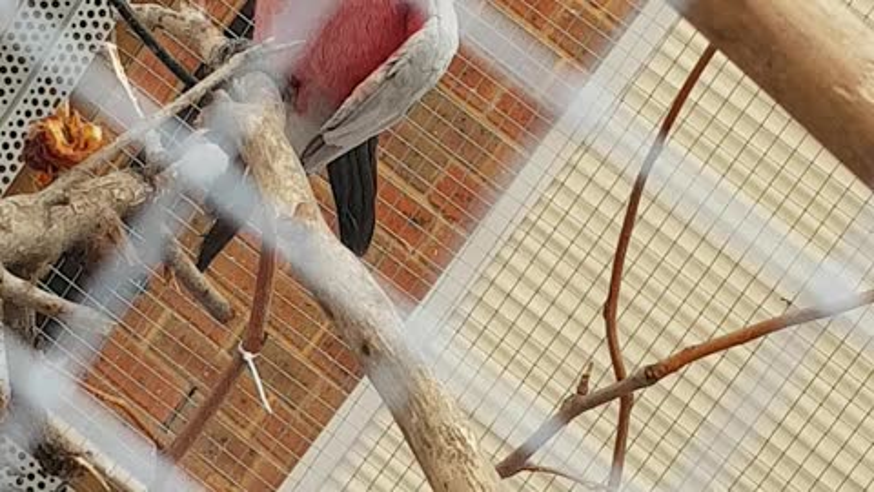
the spot at column 365, row 51 depth estimate	1.81 meters.
the spot at column 39, row 243 depth estimate	1.56 meters.
the spot at column 301, row 132 depth estimate	1.84 meters.
